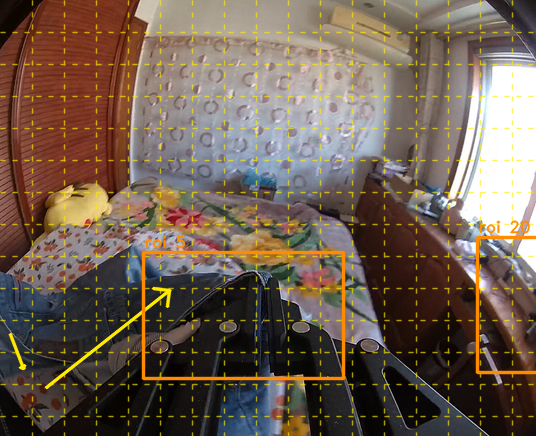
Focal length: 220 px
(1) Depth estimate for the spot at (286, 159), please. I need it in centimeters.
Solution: 198 centimetres
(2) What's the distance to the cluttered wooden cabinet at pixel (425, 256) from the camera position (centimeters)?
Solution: 101 centimetres
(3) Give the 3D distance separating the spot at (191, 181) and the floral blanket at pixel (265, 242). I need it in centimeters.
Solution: 137 centimetres
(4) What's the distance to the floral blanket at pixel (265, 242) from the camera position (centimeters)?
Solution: 108 centimetres
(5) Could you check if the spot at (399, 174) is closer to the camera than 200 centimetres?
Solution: yes
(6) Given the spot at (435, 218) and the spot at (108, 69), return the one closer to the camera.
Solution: the spot at (108, 69)
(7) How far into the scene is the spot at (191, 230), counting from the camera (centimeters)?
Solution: 104 centimetres
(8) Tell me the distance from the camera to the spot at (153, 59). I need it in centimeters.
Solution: 156 centimetres
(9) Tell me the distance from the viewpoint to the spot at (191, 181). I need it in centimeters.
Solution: 212 centimetres
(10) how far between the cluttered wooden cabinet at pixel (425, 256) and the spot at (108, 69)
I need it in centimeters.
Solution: 209 centimetres
